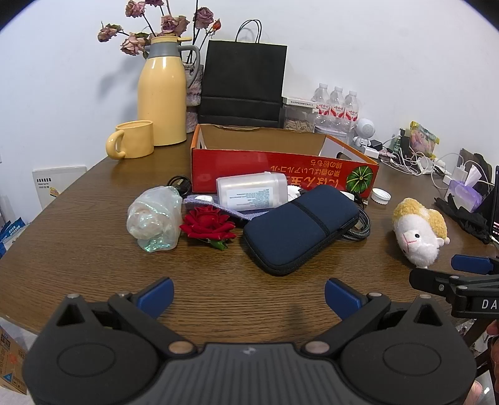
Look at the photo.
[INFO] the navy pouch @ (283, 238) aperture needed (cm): 6.5
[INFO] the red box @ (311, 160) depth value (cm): 34.4
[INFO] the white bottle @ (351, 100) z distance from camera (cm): 72.9
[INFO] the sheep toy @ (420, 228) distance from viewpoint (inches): 9.5
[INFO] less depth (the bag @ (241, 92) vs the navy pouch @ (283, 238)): navy pouch
